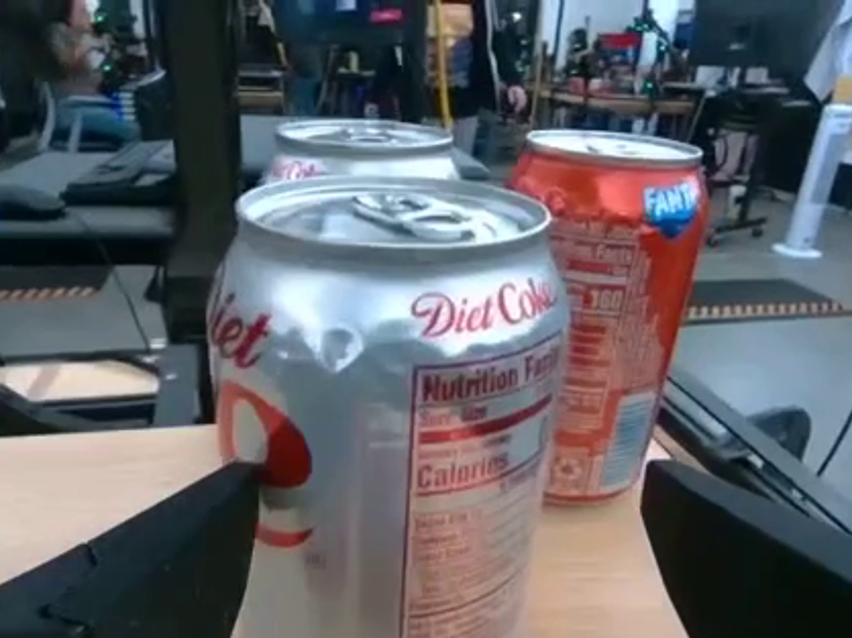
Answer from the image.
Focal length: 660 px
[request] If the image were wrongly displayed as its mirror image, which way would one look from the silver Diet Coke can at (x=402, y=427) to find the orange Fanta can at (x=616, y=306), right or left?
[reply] left
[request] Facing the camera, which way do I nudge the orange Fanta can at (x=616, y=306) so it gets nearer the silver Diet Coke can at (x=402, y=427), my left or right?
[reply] right
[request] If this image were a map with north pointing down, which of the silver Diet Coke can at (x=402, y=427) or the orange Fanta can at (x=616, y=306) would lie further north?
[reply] the silver Diet Coke can
